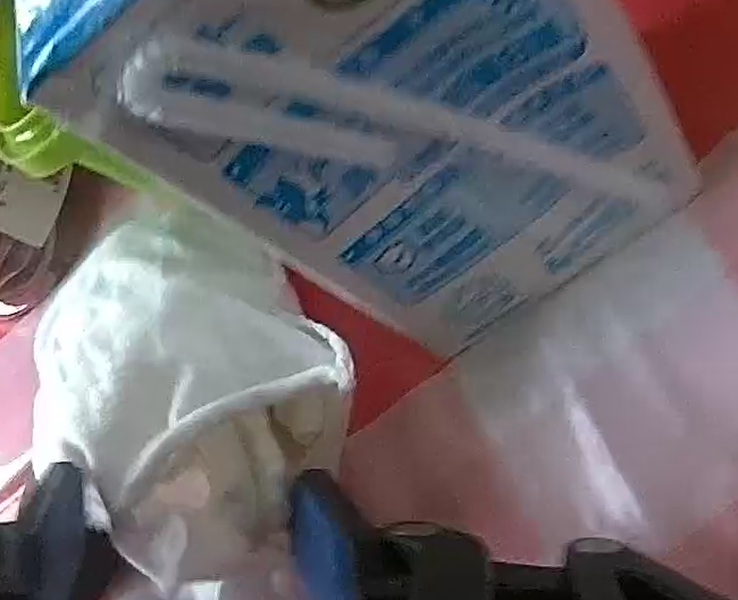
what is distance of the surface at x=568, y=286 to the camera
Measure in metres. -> About 0.161m.
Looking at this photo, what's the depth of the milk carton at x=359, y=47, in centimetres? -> About 10.1cm.
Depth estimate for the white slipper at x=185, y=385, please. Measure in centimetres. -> About 13.6cm.
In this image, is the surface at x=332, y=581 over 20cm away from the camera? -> No.
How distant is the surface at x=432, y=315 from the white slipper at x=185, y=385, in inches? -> About 1.8in.
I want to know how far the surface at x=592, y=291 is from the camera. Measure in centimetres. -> About 15.8cm.
